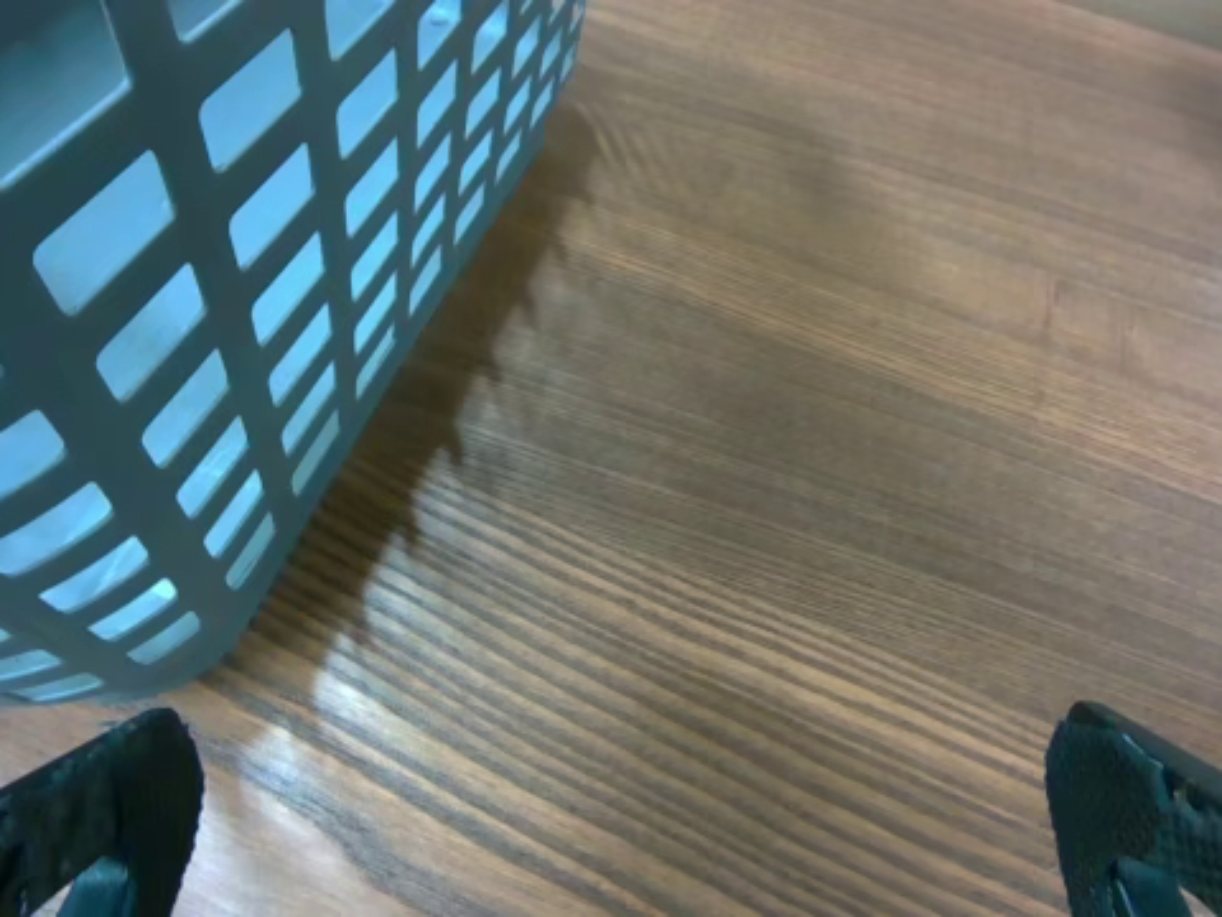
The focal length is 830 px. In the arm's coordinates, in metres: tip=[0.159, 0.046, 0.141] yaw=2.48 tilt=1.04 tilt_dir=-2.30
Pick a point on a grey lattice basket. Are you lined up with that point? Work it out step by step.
Grey lattice basket: at (70, 436)
Spot straight below the gripper: (552, 893)
Gap right in the picture: about -0.087 m
Gap up in the picture: about 0.049 m
Picture right, in the arm's axes = (cos(yaw), sin(yaw)) = (cos(2.48), sin(2.48)) = (-0.789, 0.614)
Picture up, in the arm's axes = (-sin(yaw), cos(yaw)) = (-0.614, -0.789)
Move = gap right * picture right + gap up * picture up = -0.087 * (-0.789, 0.614) + 0.049 * (-0.614, -0.789) = (0.039, -0.092) m
Target = tip + move = (0.159, 0.046) + (0.039, -0.092) = (0.198, -0.046) m
Distance to move = sqrt(0.039^2 + (-0.092)^2) = 0.100 m
Lined up (within 0.02 m)? 0.100 >= 0.02, so no
